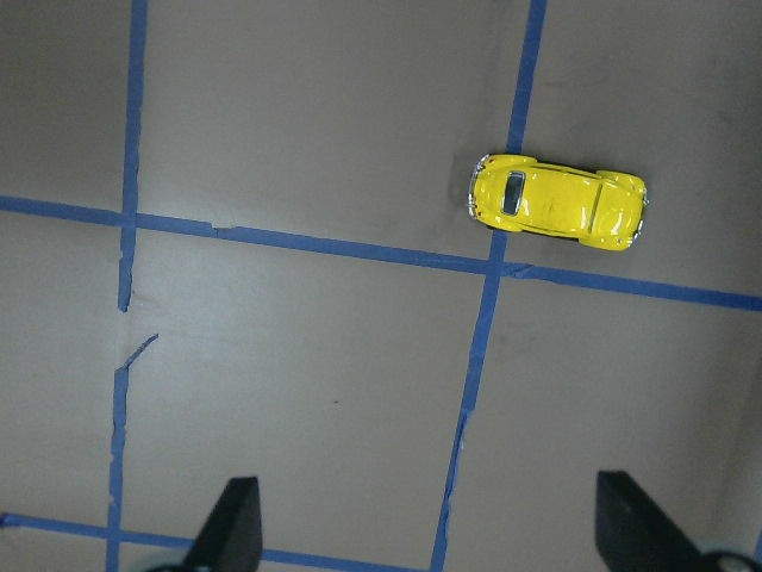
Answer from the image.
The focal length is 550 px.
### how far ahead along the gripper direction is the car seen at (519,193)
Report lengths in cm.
18.3 centimetres

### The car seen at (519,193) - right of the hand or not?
yep

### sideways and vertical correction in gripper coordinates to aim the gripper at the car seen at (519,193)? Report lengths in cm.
right by 7.0 centimetres, up by 9.8 centimetres

